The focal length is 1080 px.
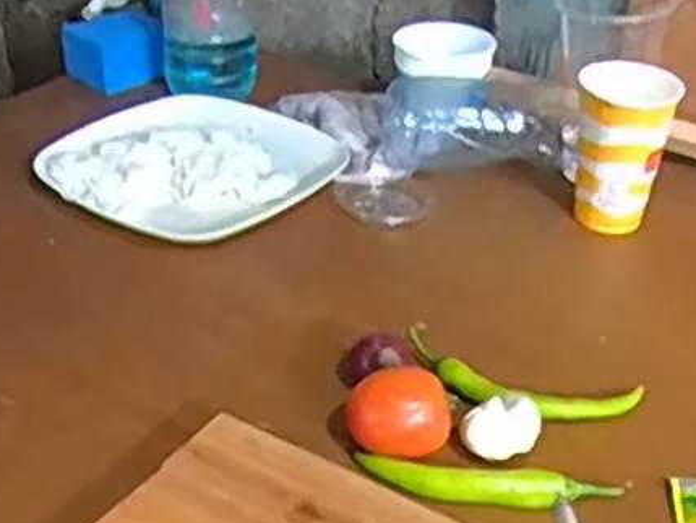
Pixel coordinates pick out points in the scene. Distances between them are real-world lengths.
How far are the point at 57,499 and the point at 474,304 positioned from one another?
0.32 m

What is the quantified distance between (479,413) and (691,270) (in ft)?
0.89

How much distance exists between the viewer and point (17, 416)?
636 millimetres

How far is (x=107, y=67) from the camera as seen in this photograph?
1.11 m

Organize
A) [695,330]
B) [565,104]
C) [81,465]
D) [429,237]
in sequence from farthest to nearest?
[565,104]
[429,237]
[695,330]
[81,465]

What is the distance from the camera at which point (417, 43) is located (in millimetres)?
1019

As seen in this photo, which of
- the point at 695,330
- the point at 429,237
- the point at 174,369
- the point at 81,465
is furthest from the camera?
the point at 429,237

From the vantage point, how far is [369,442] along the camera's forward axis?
0.60 metres

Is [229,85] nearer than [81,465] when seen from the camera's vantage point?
No

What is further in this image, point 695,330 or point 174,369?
point 695,330

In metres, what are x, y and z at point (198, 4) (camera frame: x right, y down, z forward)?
(-0.140, -0.241, 0.995)

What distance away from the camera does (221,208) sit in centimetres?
85.2

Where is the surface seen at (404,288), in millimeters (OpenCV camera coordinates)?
(40, 19, 772)

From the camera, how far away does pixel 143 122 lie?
3.131 feet

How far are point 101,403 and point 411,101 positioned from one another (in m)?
0.42

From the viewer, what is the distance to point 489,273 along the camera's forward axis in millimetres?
795

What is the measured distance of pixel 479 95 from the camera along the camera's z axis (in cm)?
94.6

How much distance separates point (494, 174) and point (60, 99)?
1.396ft

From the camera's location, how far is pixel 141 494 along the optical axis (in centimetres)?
55.5

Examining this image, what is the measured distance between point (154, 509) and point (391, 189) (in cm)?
42.0

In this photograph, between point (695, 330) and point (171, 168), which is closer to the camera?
point (695, 330)

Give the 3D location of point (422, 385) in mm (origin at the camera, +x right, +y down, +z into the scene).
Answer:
(42, 70, 613)

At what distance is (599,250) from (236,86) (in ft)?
1.36
